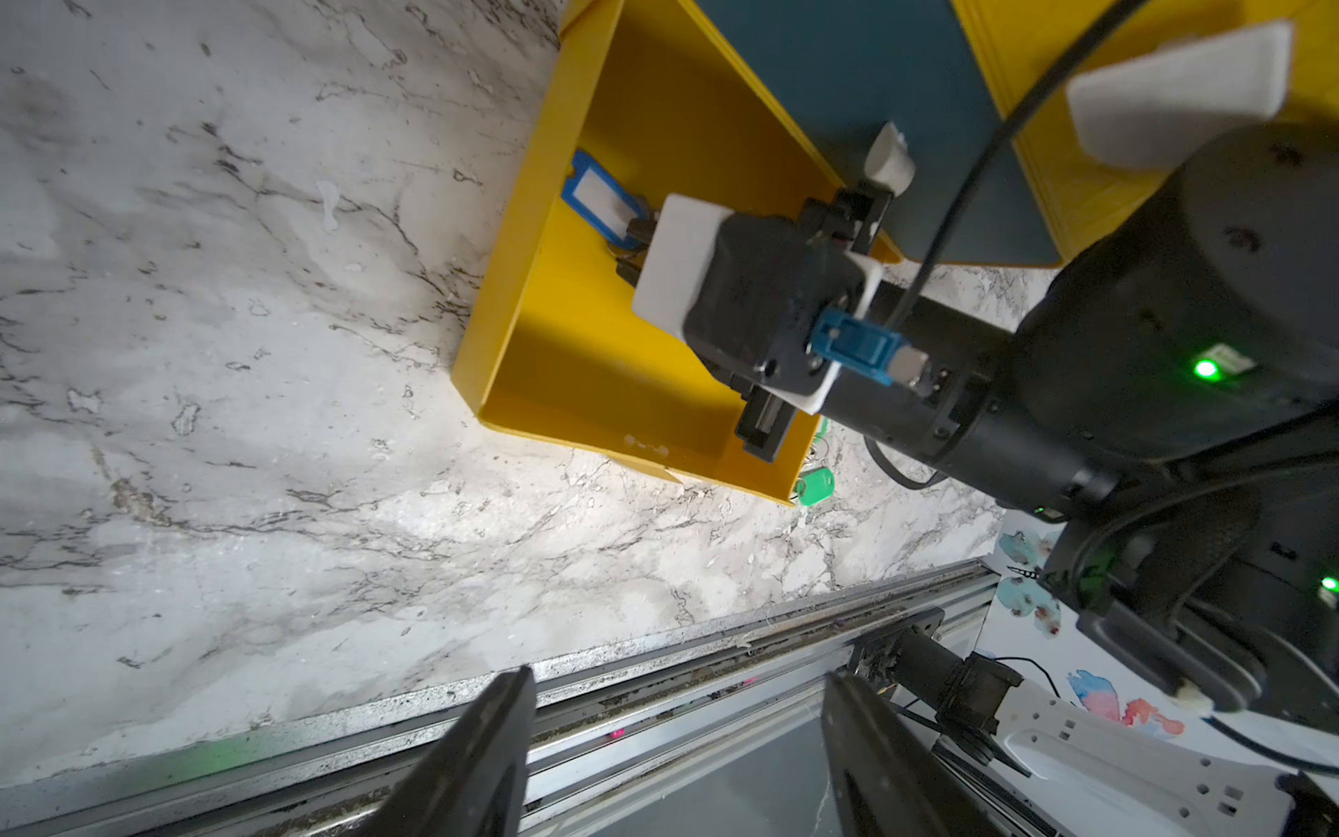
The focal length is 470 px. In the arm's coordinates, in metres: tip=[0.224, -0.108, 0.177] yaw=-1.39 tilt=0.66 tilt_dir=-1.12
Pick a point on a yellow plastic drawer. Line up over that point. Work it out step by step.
Yellow plastic drawer: at (565, 373)
Going straight down, the gripper lands at: (467, 450)
Offset right in the picture: about 0.049 m
Offset up in the picture: about 0.030 m
Picture right, in the arm's axes = (cos(yaw), sin(yaw)) = (cos(-1.39), sin(-1.39)) = (0.180, -0.984)
Picture up, in the arm's axes = (-sin(yaw), cos(yaw)) = (0.984, 0.180)
Move = offset right * picture right + offset up * picture up = 0.049 * (0.180, -0.984) + 0.030 * (0.984, 0.180) = (0.038, -0.043) m
Target = tip + move = (0.224, -0.108) + (0.038, -0.043) = (0.262, -0.151) m
Length of the move = sqrt(0.038^2 + (-0.043)^2) = 0.057 m
Lined up already (within 0.02 m)? 0.057 >= 0.02, so no
